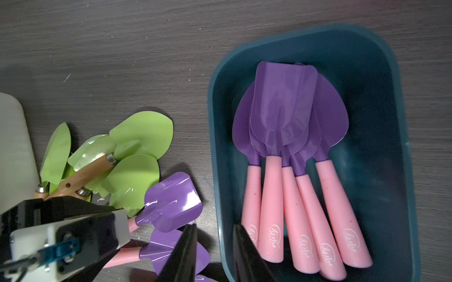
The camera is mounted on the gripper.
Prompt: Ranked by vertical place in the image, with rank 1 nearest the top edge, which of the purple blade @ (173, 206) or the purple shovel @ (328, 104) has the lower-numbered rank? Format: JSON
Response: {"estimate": "the purple shovel"}

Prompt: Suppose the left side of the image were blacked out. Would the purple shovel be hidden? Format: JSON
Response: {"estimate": "no"}

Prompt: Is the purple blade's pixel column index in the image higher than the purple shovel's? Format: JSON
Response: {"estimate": "no"}

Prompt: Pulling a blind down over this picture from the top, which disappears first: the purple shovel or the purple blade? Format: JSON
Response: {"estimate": "the purple shovel"}

